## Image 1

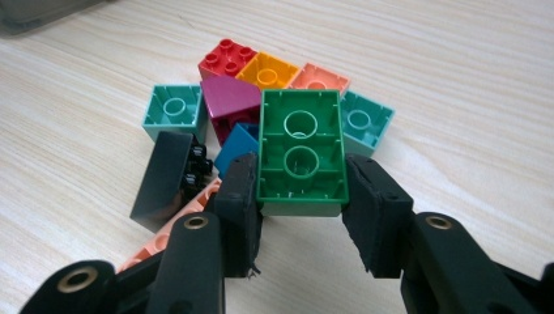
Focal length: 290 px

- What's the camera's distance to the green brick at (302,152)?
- about 9 centimetres
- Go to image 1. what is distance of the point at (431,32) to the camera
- about 23 centimetres
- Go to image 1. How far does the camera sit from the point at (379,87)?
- about 21 centimetres
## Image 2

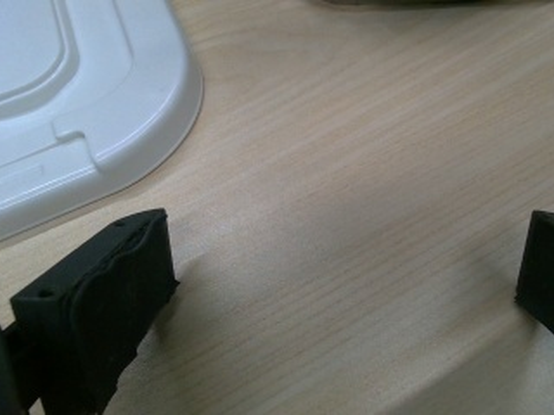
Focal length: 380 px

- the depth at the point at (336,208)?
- about 11 centimetres
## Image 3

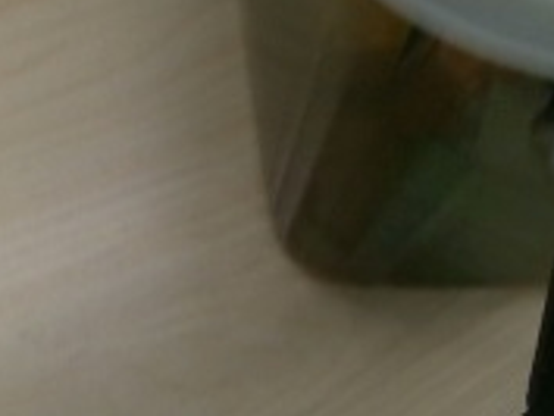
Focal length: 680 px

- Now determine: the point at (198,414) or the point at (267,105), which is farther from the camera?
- the point at (267,105)
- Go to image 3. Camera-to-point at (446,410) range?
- about 20 centimetres
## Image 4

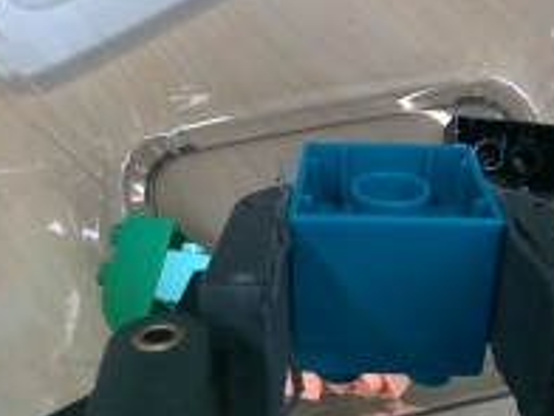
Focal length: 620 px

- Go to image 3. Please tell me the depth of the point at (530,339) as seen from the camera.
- about 22 centimetres
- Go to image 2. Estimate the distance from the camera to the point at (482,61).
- about 13 centimetres
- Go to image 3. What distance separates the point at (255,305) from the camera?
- about 21 centimetres
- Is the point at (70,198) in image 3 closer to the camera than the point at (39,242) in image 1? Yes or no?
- no
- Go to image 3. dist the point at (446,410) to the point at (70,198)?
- about 13 centimetres
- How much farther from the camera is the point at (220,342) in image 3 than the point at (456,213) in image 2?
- 9 centimetres
